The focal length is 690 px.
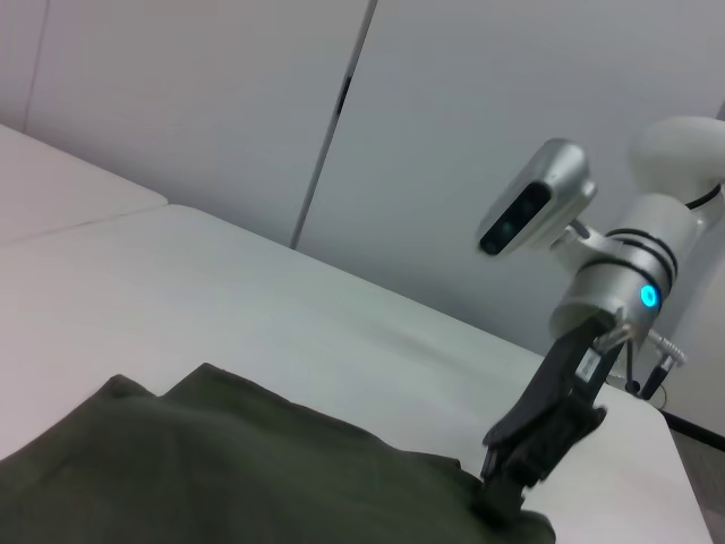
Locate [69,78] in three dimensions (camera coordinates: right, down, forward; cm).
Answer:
(-36.3, -25.3, 88.7)

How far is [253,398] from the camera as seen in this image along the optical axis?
436 mm

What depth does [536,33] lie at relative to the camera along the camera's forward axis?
2.403 ft

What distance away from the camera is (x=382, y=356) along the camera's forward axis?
24.20 inches

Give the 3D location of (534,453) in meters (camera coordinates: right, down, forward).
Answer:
(0.103, 0.102, 0.399)

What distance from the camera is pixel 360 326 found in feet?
2.171

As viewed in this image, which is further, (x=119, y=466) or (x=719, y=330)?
(x=719, y=330)

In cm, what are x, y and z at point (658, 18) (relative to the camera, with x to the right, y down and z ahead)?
(30.6, -26.1, 70.3)

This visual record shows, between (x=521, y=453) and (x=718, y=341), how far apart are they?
2.156 m

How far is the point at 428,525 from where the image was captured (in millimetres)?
380

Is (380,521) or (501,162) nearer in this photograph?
(380,521)

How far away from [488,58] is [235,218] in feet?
1.173

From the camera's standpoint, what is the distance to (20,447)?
356 millimetres

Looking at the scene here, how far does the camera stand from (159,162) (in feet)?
2.891

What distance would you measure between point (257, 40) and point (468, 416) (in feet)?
1.662

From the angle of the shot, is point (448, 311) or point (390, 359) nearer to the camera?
point (390, 359)

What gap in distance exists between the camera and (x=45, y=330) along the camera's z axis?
18.47 inches

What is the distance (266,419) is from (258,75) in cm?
51.7

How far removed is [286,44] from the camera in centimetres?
80.2

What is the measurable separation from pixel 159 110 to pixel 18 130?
0.207 meters

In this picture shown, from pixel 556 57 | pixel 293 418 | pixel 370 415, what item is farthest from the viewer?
pixel 556 57

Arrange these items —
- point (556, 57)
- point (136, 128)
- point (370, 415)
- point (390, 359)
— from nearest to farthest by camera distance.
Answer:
point (370, 415) → point (390, 359) → point (556, 57) → point (136, 128)

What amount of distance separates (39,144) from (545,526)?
745 mm
